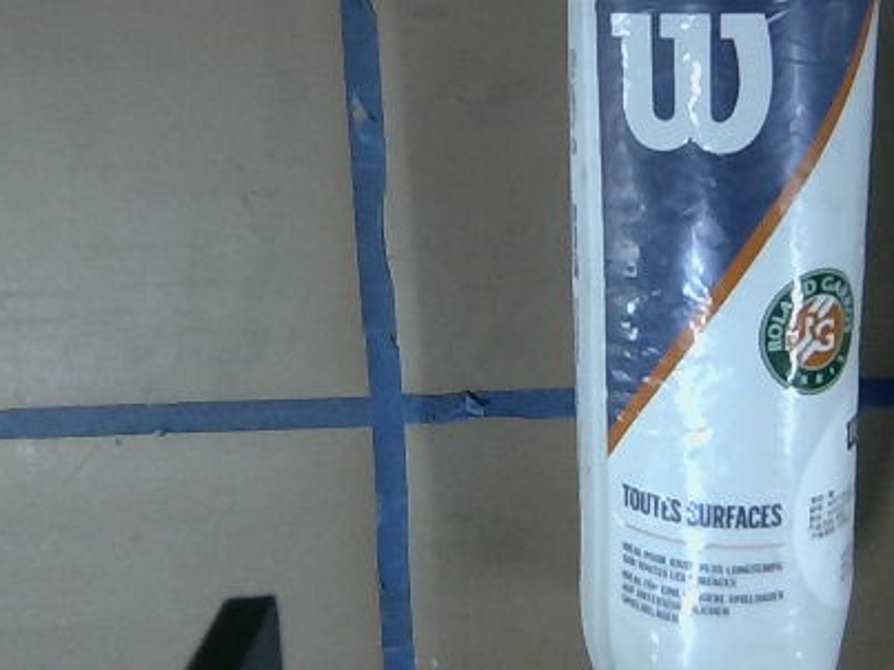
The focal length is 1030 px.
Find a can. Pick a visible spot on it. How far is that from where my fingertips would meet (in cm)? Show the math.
Where the fingertips would meet: pixel (586, 615), depth: about 16.0 cm
Can: pixel (719, 21), depth: about 21.9 cm
Forward = object depth - fingertip depth = 21.9 - 16.0 = 5.9 cm
Right of the fingertips: about 3.3 cm
Down from the fingertips: about -10.5 cm
Total distance = sqrt(forward^2 + right^2 + down^2) = sqrt(5.9^2 + 3.3^2 + (-10.5)^2) = 12.5 cm
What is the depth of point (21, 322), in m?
0.307
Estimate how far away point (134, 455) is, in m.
0.319
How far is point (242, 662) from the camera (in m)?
0.127
